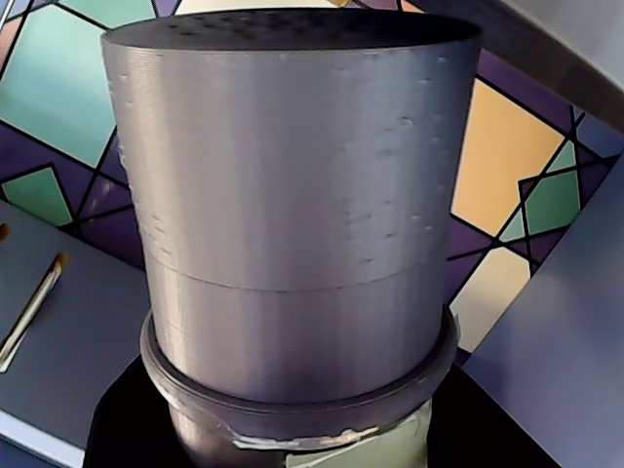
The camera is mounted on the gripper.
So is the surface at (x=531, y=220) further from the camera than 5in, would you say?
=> yes
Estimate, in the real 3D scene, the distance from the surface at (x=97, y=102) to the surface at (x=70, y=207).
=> 4.1cm
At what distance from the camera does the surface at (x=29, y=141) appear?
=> 22.0cm
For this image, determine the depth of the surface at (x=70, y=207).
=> 23.0cm
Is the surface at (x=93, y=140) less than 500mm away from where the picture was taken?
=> yes
